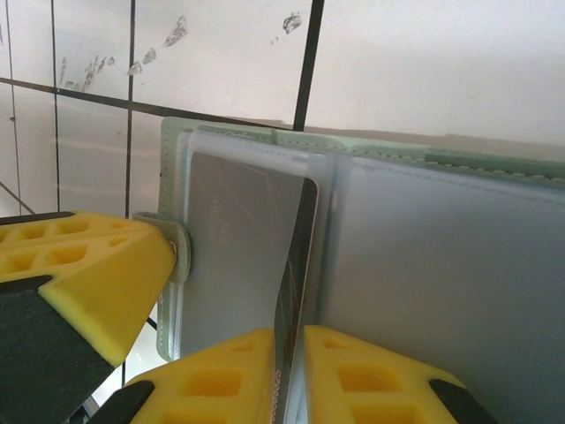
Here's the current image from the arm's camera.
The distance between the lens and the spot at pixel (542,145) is 6 centimetres.
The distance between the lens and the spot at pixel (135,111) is 16 centimetres.
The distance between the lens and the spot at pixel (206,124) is 12 centimetres.
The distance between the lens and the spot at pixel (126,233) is 12 centimetres.
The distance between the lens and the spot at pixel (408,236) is 7 centimetres.
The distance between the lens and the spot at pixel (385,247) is 8 centimetres.
